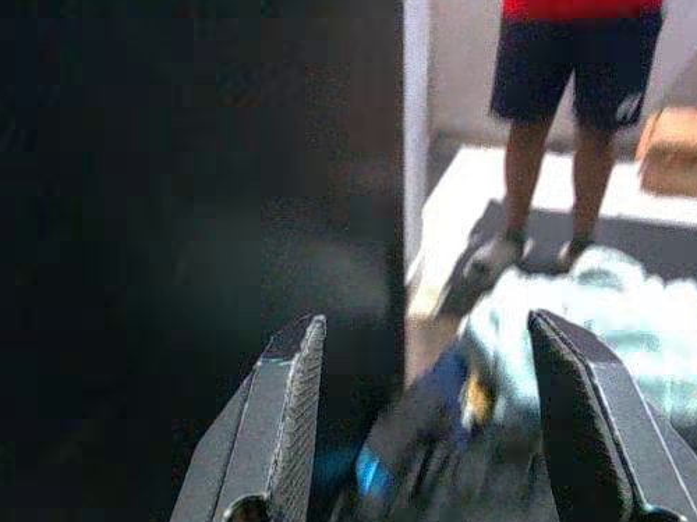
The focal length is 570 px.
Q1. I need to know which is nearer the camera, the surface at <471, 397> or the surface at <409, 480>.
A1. surface at <409, 480>

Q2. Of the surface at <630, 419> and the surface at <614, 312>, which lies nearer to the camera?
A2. surface at <630, 419>

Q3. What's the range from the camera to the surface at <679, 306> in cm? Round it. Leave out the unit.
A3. 43

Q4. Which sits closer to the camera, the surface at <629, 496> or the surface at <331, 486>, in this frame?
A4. surface at <629, 496>

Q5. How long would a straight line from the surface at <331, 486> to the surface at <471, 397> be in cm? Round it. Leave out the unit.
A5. 15

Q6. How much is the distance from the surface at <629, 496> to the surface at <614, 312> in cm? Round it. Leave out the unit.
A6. 41

